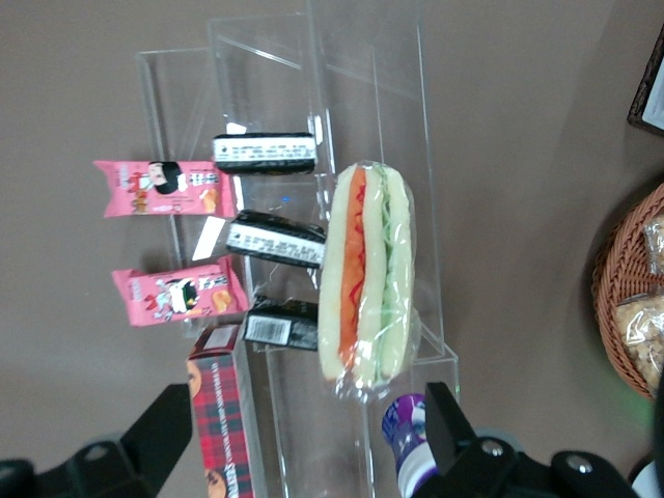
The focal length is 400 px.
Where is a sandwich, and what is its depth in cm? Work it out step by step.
Location: (365, 305)
Endpoints: (322, 274), (413, 277)
Apparent span = √((413 - 322)² + (277 - 274)²) = 91 px
Actual span ≈ 5.4 cm
Depth = focal length × actual span / apparent span = 400 × 5.4 / 91 = 23.7 cm
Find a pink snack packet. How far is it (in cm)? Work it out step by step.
Location: (158, 187)
Endpoints: (109, 189), (230, 189)
Apparent span = 230 - 109 = 121 px
Actual span ≈ 10.9 cm
Depth = focal length × actual span / apparent span = 400 × 10.9 / 121 = 36.0 cm
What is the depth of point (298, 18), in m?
0.411
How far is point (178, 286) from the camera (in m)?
0.376
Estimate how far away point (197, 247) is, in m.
0.435
